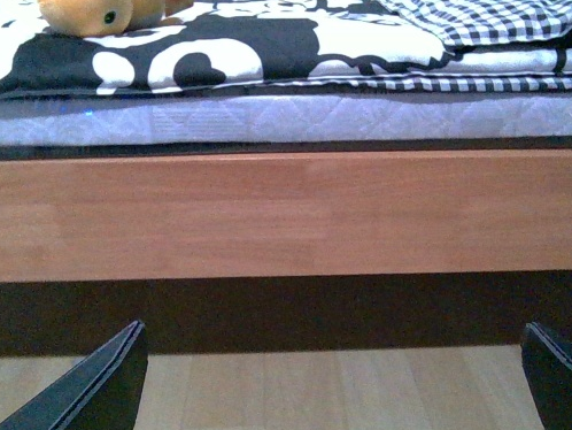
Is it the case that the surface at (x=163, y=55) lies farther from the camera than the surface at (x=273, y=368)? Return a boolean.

false

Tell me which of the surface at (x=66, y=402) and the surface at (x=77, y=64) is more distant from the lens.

the surface at (x=77, y=64)

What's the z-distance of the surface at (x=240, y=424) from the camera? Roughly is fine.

~69 cm

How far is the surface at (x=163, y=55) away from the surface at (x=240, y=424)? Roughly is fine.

~53 cm

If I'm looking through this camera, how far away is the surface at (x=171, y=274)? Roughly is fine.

~59 cm

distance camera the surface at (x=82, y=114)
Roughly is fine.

~52 cm

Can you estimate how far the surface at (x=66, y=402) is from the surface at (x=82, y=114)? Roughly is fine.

~51 cm

